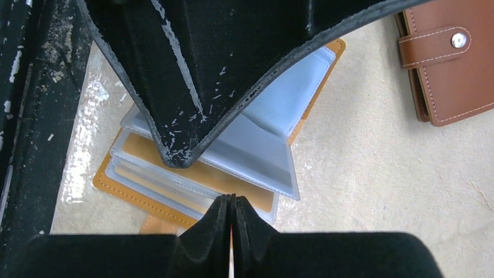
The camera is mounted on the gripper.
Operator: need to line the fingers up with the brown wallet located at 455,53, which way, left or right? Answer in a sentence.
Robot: With respect to the fingers, the brown wallet located at 455,53 is located on the right.
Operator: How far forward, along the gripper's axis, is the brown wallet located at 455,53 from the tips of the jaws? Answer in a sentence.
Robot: Only counting the approach direction, the brown wallet located at 455,53 is forward of the fingertip plane by 3.4 inches.
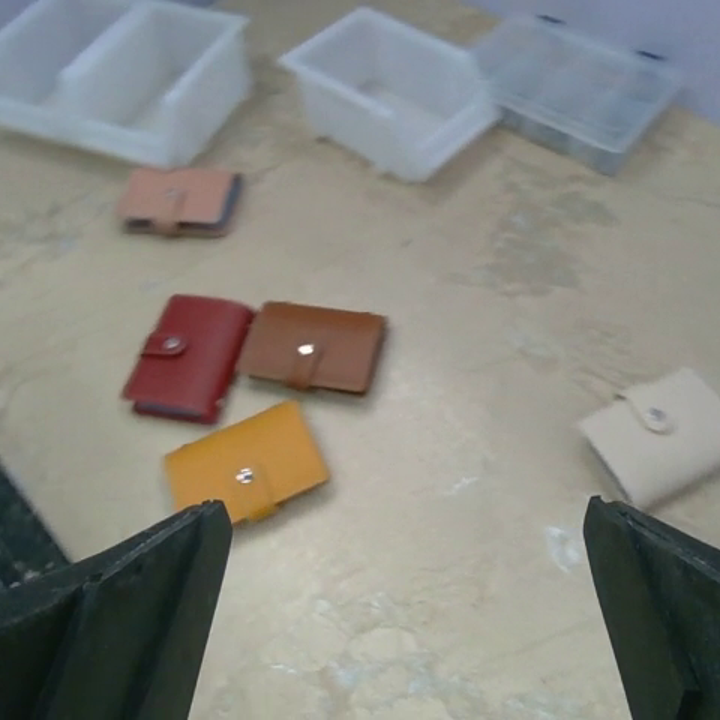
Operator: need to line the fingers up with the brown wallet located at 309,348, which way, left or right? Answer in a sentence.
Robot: With respect to the fingers, the brown wallet located at 309,348 is located on the left.
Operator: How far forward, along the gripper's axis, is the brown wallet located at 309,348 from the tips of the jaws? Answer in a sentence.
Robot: Only counting the approach direction, the brown wallet located at 309,348 is forward of the fingertip plane by 12.1 inches.
